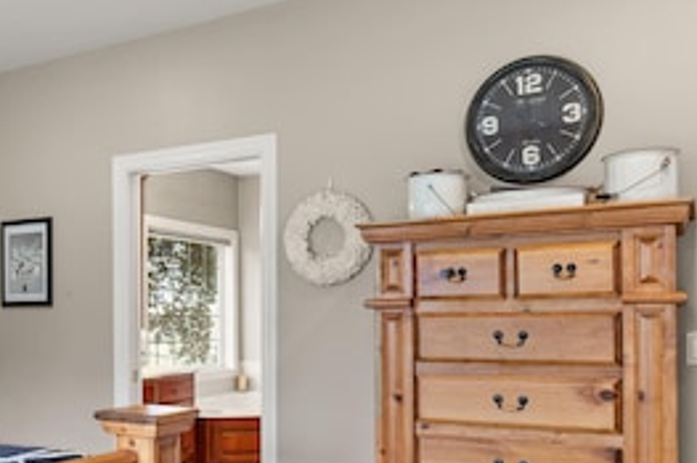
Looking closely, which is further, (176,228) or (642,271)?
(176,228)

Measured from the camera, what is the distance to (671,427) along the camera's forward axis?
2.63 m

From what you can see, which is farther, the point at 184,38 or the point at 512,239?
the point at 184,38

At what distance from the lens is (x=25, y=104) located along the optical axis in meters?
4.28

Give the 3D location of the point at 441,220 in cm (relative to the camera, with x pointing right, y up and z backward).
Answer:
(28, 3, -286)

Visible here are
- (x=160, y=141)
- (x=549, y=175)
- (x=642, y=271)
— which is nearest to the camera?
(x=642, y=271)

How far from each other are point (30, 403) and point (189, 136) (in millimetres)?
1697

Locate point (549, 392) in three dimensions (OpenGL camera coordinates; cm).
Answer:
(61, -52, -275)

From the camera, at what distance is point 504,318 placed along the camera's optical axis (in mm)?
2817

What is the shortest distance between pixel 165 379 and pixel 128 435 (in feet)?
11.1

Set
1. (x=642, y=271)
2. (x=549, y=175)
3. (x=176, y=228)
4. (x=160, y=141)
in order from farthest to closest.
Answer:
1. (x=176, y=228)
2. (x=160, y=141)
3. (x=549, y=175)
4. (x=642, y=271)

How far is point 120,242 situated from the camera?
3969mm

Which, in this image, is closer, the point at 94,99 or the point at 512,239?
the point at 512,239

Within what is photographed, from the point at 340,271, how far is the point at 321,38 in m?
1.01

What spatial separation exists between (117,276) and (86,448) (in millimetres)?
944

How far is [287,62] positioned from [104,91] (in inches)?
41.0

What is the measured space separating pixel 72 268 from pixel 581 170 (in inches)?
96.2

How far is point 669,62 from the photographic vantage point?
3122 mm

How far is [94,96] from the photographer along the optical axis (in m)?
4.11

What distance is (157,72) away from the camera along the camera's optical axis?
3954 mm

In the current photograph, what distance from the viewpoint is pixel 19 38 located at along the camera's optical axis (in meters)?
3.88

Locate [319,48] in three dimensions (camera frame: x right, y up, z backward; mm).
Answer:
(-153, 775, -3635)

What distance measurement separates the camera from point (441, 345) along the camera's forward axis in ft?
9.45
